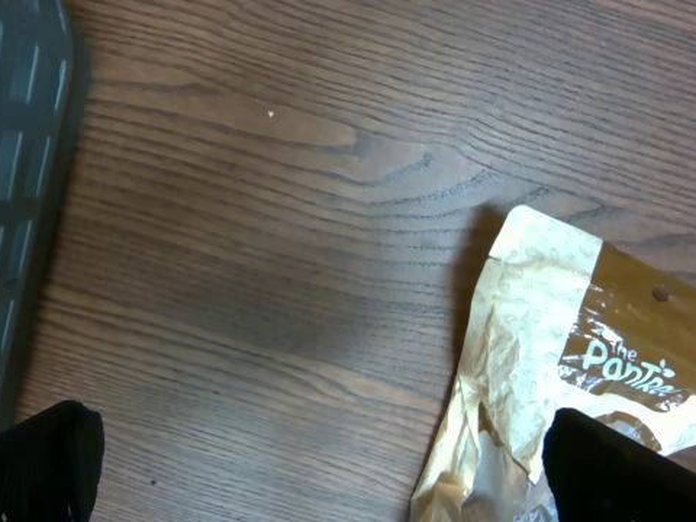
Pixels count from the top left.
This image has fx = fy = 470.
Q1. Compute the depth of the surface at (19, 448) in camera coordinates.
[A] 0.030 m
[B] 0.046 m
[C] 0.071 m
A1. C

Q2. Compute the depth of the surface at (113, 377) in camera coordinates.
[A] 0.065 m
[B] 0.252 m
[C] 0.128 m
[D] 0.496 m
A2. B

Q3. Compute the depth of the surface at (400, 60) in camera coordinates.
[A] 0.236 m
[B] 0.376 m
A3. A

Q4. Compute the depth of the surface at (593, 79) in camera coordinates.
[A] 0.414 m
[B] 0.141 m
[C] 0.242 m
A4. C

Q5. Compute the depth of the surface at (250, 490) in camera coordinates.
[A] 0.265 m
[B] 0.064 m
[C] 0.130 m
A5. A

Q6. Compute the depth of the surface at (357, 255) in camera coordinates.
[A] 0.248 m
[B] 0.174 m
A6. A

